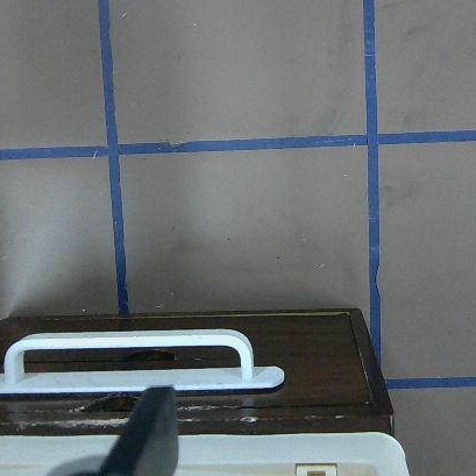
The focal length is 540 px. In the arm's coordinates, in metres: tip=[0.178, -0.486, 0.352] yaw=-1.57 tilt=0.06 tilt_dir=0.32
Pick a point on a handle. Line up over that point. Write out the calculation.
Handle: pixel (128, 339)
Where the gripper would land: (320, 241)
Offset right in the image ≈ -0.134 m
Offset up in the image ≈ -0.046 m
Image right, in the arm's axes = (cos(yaw), sin(yaw)) = (cos(-1.57), sin(-1.57)) = (0.001, -1.000)
Image up, in the arm's axes = (-sin(yaw), cos(yaw)) = (1.000, 0.001)
Move = offset right × image right + offset up × image up = -0.134 × (0.001, -1.000) + (-0.046) × (1.000, 0.001) = (-0.046, 0.134) m
Target = tip + move = (0.178, -0.486) + (-0.046, 0.134) = (0.132, -0.352) m
Distance to move = √((-0.046)² + 0.134²) = 0.142 m
Lined up already (within 0.02 m)? 0.142 ≥ 0.02, so no
